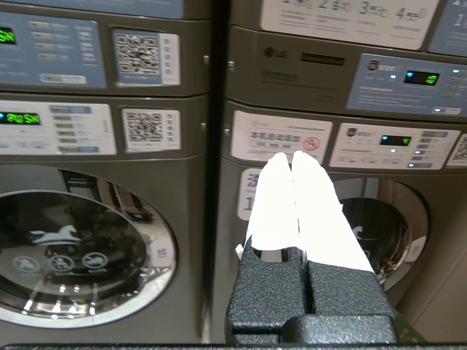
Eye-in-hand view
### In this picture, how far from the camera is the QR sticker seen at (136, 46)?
512 mm

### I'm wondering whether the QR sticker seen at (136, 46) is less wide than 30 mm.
no

